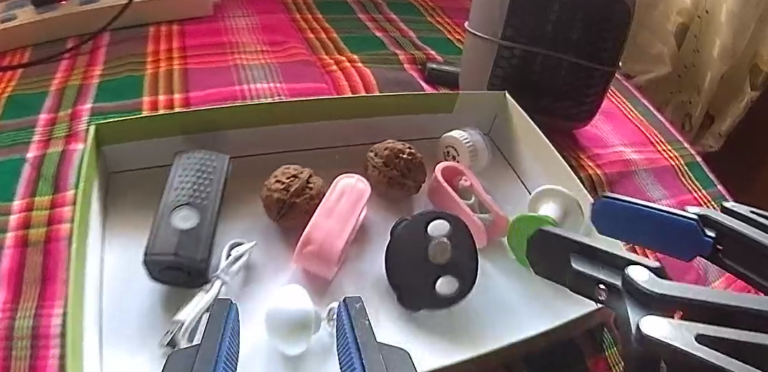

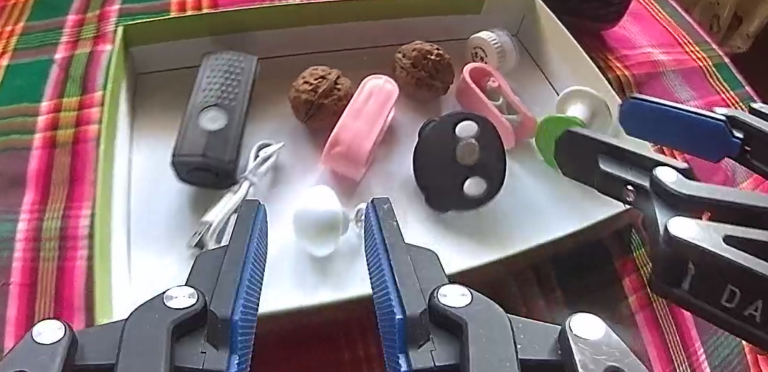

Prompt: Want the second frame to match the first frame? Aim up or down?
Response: Up

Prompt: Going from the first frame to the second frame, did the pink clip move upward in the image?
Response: Yes

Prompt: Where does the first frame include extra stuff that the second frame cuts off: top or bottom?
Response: Top

